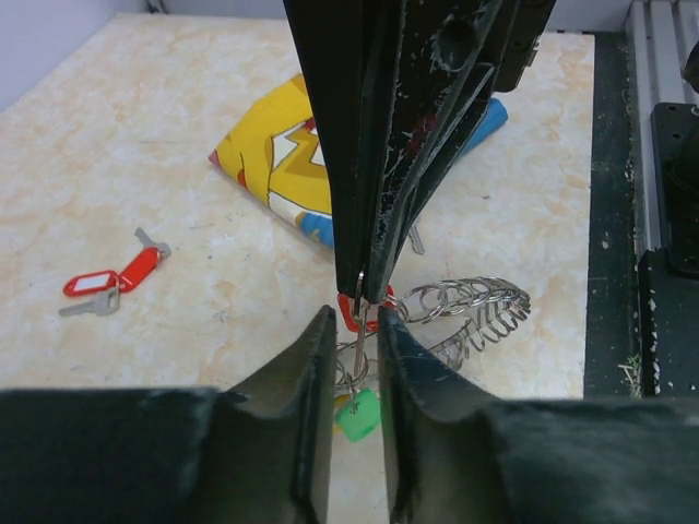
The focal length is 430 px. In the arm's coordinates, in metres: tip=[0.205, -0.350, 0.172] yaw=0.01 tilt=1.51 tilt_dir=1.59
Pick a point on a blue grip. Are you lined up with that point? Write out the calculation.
Blue grip: pixel (498, 109)
Spot straight below the gripper: (357, 317)
Gap right in the image ≈ 0.115 m
Gap up in the image ≈ 0.295 m
Image right, in the arm's axes = (cos(yaw), sin(yaw)) = (cos(0.01), sin(0.01)) = (1.000, 0.010)
Image up, in the arm's axes = (-sin(yaw), cos(yaw)) = (-0.010, 1.000)
Move = gap right × image right + gap up × image up = 0.115 × (1.000, 0.010) + 0.295 × (-0.010, 1.000) = (0.112, 0.296) m
Target = tip + move = (0.205, -0.350) + (0.112, 0.296) = (0.317, -0.054) m
Length of the move = √(0.112² + 0.296²) = 0.316 m
Lined up (within 0.02 m)? 0.316 ≥ 0.02, so no
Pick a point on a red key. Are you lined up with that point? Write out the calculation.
Red key: pixel (98, 281)
Spot straight below the gripper: (357, 317)
Gap right in the image ≈ -0.250 m
Gap up in the image ≈ 0.130 m
Image right, in the arm's axes = (cos(yaw), sin(yaw)) = (cos(0.01), sin(0.01)) = (1.000, 0.010)
Image up, in the arm's axes = (-sin(yaw), cos(yaw)) = (-0.010, 1.000)
Move = gap right × image right + gap up × image up = -0.250 × (1.000, 0.010) + 0.130 × (-0.010, 1.000) = (-0.251, 0.128) m
Target = tip + move = (0.205, -0.350) + (-0.251, 0.128) = (-0.046, -0.222) m
Length of the move = √((-0.251)² + 0.128²) = 0.282 m
Lined up (within 0.02 m)? 0.282 ≥ 0.02, so no
